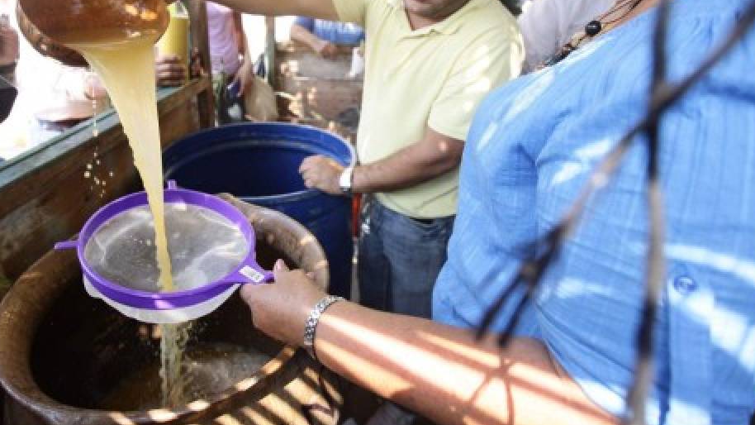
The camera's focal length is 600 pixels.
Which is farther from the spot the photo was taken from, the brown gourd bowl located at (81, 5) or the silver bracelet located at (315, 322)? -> brown gourd bowl
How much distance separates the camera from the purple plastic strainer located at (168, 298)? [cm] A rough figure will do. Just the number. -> 76
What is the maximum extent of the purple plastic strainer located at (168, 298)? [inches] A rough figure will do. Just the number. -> 11
